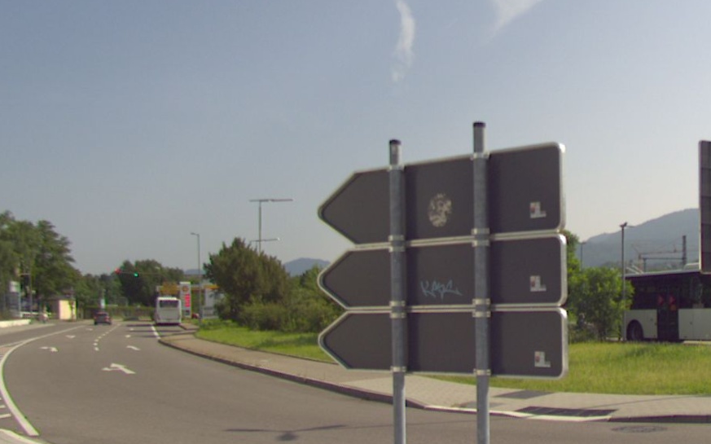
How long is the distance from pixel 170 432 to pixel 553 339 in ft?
32.8

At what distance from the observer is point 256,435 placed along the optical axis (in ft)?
41.6

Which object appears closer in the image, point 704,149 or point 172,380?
point 704,149

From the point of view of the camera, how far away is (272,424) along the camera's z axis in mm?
14087

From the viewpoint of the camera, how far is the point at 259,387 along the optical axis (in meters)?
22.4

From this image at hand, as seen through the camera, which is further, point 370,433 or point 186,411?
point 186,411

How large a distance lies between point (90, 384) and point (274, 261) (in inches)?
1569

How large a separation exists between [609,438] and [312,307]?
3450cm

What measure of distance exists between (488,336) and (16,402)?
1696cm

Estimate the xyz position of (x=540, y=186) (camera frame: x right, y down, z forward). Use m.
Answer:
(1.07, -0.21, 4.65)

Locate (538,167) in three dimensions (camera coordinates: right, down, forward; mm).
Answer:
(1051, -311, 4618)

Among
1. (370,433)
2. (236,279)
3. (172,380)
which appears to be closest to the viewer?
(370,433)

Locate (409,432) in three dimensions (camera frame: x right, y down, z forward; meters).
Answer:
(0.83, 3.18, 12.51)

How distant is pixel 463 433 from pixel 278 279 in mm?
49528

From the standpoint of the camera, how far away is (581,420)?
1275cm

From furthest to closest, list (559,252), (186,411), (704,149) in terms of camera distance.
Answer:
(704,149) > (186,411) > (559,252)

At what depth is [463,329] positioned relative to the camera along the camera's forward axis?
499 centimetres

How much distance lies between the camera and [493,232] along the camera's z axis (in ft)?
15.8

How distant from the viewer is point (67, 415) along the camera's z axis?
1637 cm

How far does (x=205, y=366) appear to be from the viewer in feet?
105

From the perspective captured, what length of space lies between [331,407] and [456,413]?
3.55 m

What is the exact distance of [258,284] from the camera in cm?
5910

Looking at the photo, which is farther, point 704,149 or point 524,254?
point 704,149
